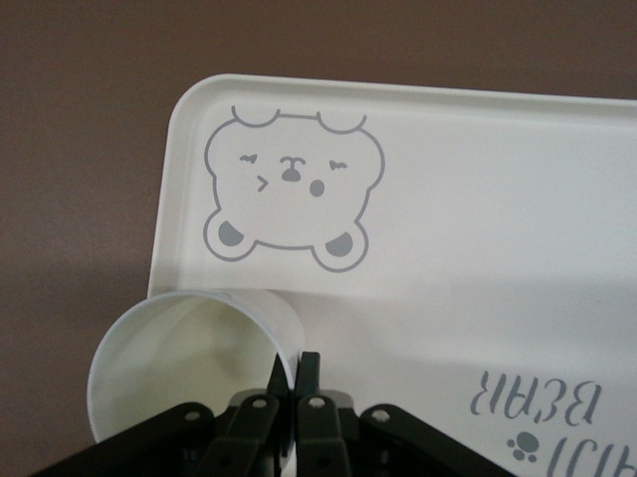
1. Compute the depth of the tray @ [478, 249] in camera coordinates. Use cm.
21.0 cm
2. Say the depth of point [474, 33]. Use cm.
22.2 cm
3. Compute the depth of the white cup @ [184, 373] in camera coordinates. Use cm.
19.0 cm
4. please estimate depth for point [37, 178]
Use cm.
23.5 cm
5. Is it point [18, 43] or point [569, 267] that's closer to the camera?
point [569, 267]
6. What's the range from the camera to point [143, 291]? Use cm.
22.5 cm
